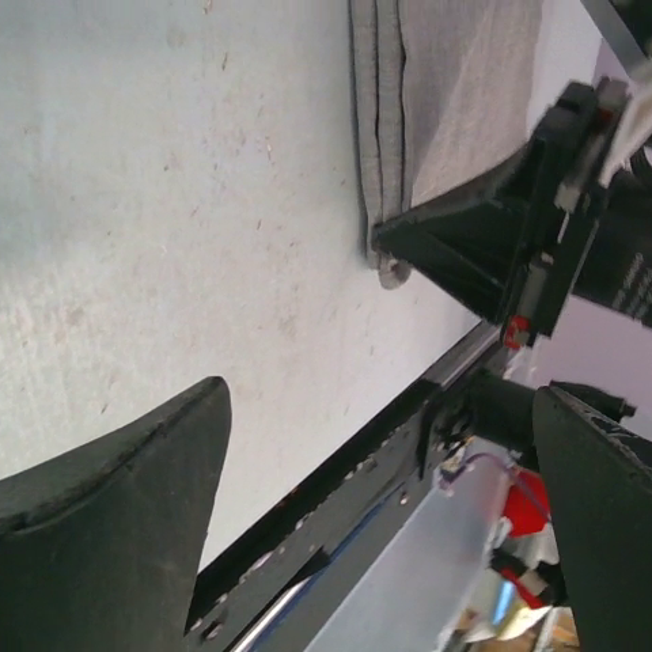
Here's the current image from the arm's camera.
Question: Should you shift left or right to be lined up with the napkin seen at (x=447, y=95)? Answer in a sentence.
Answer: The napkin seen at (x=447, y=95) is positioned to the gripper's right.

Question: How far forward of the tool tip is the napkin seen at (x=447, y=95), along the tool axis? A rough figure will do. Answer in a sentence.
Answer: Looking down the gripper's axis, the fingertips are behind the napkin seen at (x=447, y=95) by 0.25 m.

